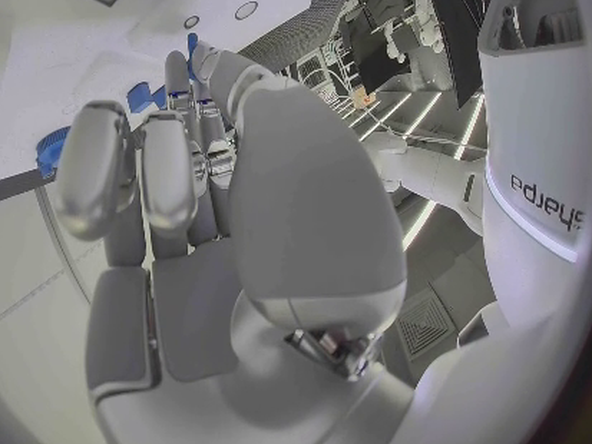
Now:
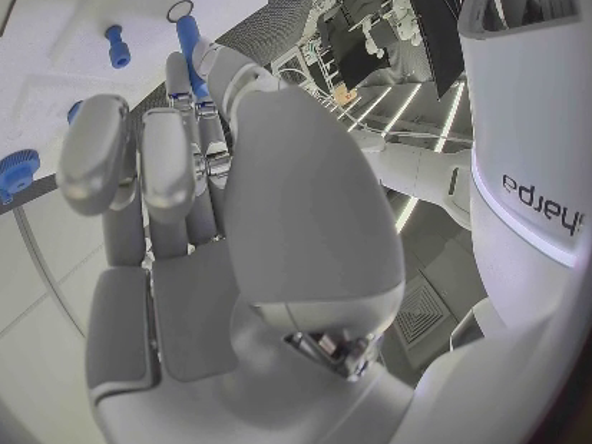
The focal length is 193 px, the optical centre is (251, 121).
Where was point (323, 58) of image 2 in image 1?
[343, 59]
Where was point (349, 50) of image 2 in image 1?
[369, 53]
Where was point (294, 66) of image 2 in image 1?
[314, 66]
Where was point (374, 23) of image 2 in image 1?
[396, 27]
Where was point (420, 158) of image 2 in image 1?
[439, 163]
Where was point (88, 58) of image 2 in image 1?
[163, 43]
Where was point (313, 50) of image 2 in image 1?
[333, 51]
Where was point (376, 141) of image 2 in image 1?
[398, 143]
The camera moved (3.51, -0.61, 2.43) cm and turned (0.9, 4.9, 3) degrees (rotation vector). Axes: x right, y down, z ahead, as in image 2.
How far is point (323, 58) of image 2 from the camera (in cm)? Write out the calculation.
In image 1: (343, 59)
Lens distortion: too large to triangulate
Estimated depth: about 315.5 cm
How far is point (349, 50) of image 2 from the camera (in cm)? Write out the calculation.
In image 1: (369, 53)
Lens distortion: too large to triangulate
Estimated depth: about 255.0 cm
